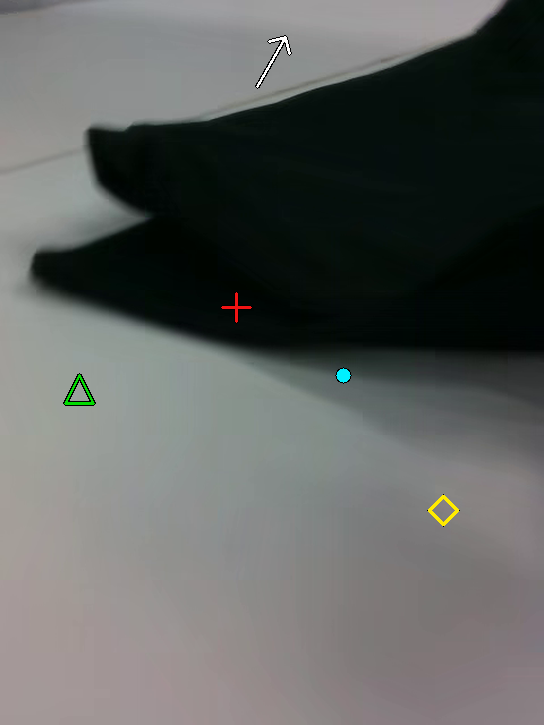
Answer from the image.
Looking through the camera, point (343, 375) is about 19.6cm away.
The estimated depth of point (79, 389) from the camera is 19.3cm.
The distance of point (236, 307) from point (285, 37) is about 52.0cm.
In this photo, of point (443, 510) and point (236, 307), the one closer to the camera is point (443, 510).
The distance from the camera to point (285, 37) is 65.6cm.
